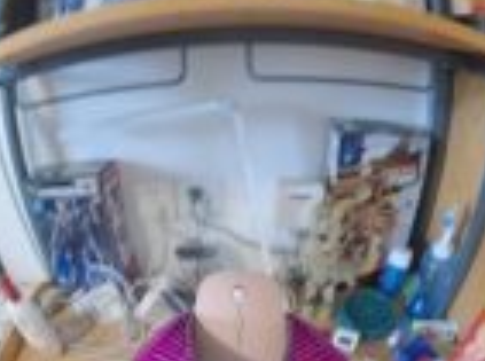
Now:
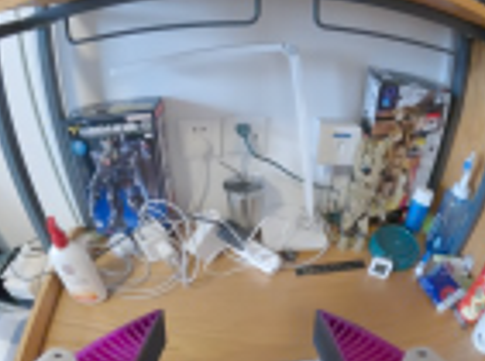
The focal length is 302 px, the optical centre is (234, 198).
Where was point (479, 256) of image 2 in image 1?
[465, 319]
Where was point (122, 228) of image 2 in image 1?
[82, 286]
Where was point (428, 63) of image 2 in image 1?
[402, 105]
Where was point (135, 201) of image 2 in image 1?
[92, 262]
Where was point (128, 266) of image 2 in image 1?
[85, 324]
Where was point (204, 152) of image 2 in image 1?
[158, 216]
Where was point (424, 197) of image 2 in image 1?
[401, 259]
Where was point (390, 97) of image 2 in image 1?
[353, 151]
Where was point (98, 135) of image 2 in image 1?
[52, 197]
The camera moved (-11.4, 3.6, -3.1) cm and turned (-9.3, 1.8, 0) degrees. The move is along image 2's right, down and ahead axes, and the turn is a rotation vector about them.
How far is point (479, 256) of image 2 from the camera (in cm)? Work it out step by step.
Same point in image 1: (465, 319)
Lens distortion: too large to triangulate
Depth by eye ≈ 49.9 cm
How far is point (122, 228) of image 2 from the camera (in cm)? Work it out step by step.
Same point in image 1: (82, 286)
Lens distortion: too large to triangulate
Depth by eye ≈ 67.0 cm
